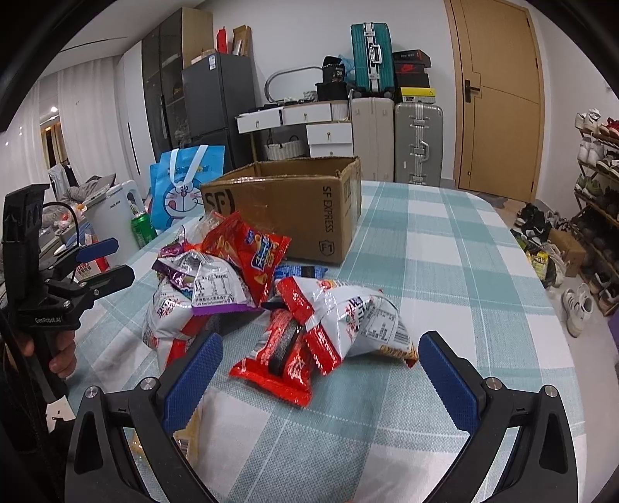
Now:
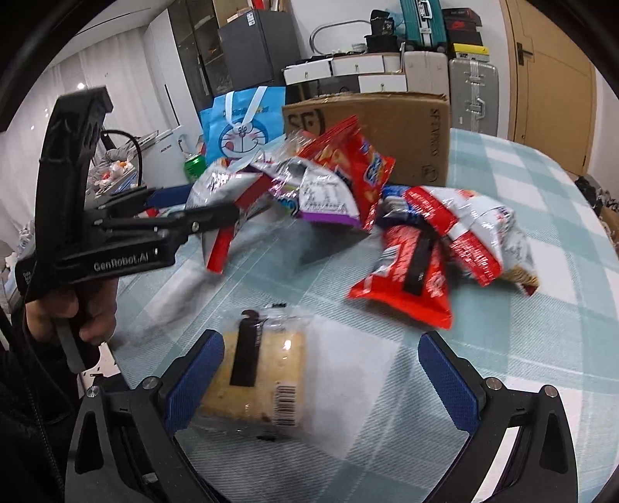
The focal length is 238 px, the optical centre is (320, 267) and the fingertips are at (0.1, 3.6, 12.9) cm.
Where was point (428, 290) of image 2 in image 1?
[288, 373]
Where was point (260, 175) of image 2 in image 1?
[167, 267]
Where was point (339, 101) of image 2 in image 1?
[243, 183]
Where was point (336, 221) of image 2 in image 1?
[223, 310]
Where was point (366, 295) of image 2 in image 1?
[243, 373]
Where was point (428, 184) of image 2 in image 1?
[325, 258]
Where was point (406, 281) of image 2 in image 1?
[270, 365]
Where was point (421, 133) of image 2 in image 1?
[315, 210]
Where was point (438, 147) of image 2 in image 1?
[332, 223]
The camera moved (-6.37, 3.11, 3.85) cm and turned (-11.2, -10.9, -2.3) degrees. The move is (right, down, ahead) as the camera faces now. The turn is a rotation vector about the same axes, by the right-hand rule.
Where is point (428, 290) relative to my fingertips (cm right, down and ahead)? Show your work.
Match in image 1: (288, 373)
Lens distortion: too large to triangulate
Estimated depth ≈ 14.4 cm
Right of the camera ≈ 7.1 cm
Down from the camera ≈ 1.5 cm
From the fingertips = (right, down, depth) - fingertips = (7.1, 1.5, 14.4) - (0.1, 3.6, 12.9) = (7.0, -2.1, 1.5) cm
Between the fingers? no
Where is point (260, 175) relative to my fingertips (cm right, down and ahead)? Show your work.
Match in image 1: (167, 267)
Lens distortion: too large to triangulate
Estimated depth ≈ 18.5 cm
Right of the camera ≈ -5.1 cm
Down from the camera ≈ -7.7 cm
From the fingertips = (right, down, depth) - fingertips = (-5.1, -7.7, 18.5) - (0.1, 3.6, 12.9) = (-5.2, -11.3, 5.6) cm
Between the fingers? no
